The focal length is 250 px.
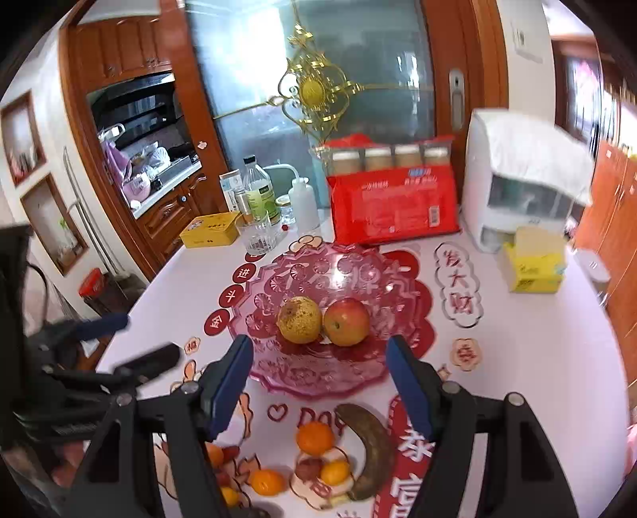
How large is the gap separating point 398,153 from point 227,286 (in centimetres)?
45.8

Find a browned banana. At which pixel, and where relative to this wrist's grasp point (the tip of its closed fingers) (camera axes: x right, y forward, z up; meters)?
(370, 446), offset (0.057, 0.094, -0.159)

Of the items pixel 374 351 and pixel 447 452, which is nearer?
pixel 447 452

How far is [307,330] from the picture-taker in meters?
0.339

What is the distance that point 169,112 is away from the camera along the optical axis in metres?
1.557

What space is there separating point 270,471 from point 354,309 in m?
0.242

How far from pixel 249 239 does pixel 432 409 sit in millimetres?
530

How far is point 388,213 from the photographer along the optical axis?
46.7cm

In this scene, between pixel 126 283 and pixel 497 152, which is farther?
pixel 126 283

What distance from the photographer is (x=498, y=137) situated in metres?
0.275

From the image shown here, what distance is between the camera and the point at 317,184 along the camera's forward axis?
66.8cm

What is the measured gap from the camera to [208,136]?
58.6cm

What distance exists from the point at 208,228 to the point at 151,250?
2.849 ft

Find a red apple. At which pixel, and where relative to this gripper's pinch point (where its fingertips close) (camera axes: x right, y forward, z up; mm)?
(346, 321), offset (36, 196, -28)

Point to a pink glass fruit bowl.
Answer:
(319,383)

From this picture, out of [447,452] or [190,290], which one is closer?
[447,452]

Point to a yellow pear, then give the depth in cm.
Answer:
(299, 320), 33.8 cm

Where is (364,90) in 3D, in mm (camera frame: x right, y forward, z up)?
(107, 450, 437)

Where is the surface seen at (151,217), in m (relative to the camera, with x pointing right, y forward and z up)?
(-1.025, 1.195, 0.347)

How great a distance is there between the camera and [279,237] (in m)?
0.604

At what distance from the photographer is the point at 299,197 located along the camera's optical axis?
1.810 feet
